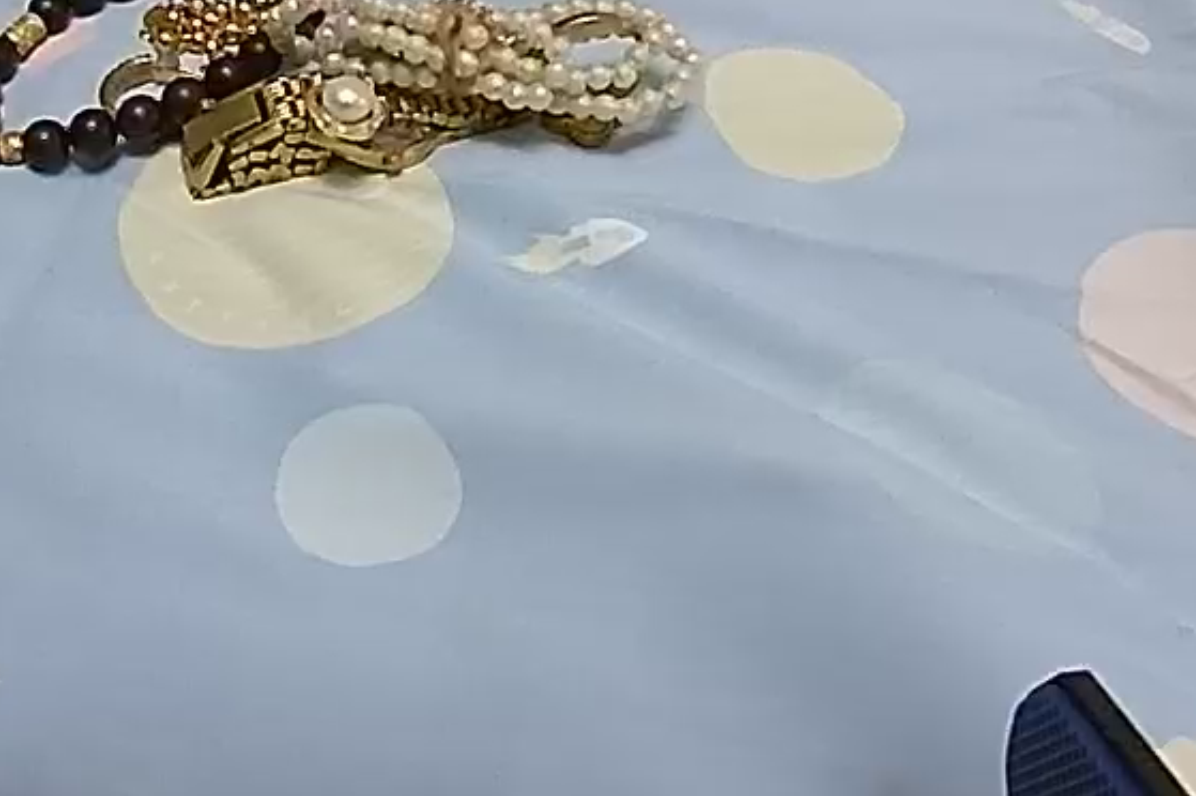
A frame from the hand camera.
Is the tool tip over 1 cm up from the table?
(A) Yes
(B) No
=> A
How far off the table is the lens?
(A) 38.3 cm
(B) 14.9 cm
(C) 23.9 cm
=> B
